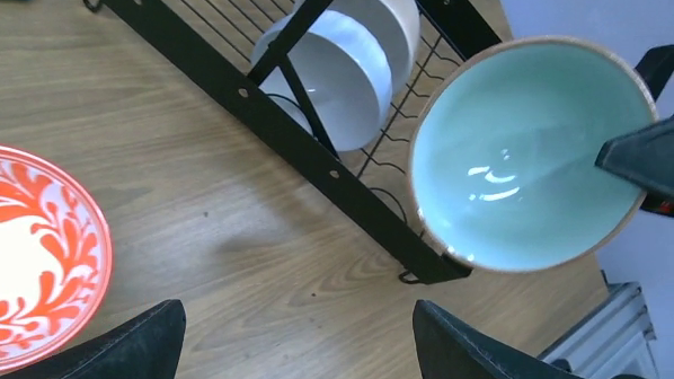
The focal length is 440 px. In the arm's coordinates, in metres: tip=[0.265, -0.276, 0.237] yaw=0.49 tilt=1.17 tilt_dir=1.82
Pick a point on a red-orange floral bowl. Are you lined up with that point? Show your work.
Red-orange floral bowl: at (9, 257)
Where the gripper would land if lowered vertically: (163, 339)
Error right in the picture: about -0.100 m
Error up in the picture: about 0.043 m
Picture right, in the arm's axes = (cos(yaw), sin(yaw)) = (cos(0.49), sin(0.49)) = (0.882, 0.471)
Picture up, in the arm's axes = (-sin(yaw), cos(yaw)) = (-0.471, 0.882)
Move = error right * picture right + error up * picture up = -0.100 * (0.882, 0.471) + 0.043 * (-0.471, 0.882) = (-0.108, -0.009) m
Goal = tip + move = (0.265, -0.276) + (-0.108, -0.009) = (0.157, -0.285) m
Length of the move = sqrt((-0.108)^2 + (-0.009)^2) = 0.108 m
Lined up (within 0.02 m)? 0.108 >= 0.02, so no
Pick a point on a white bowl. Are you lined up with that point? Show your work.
White bowl: at (331, 77)
Where the gripper would land if lowered vertically: (163, 339)
Error right in the picture: about 0.085 m
Error up in the picture: about 0.189 m
Picture right, in the arm's axes = (cos(yaw), sin(yaw)) = (cos(0.49), sin(0.49)) = (0.882, 0.471)
Picture up, in the arm's axes = (-sin(yaw), cos(yaw)) = (-0.471, 0.882)
Move = error right * picture right + error up * picture up = 0.085 * (0.882, 0.471) + 0.189 * (-0.471, 0.882) = (-0.014, 0.207) m
Goal = tip + move = (0.265, -0.276) + (-0.014, 0.207) = (0.251, -0.069) m
Length of the move = sqrt((-0.014)^2 + 0.207^2) = 0.207 m
Lined up (within 0.02 m)? 0.207 >= 0.02, so no
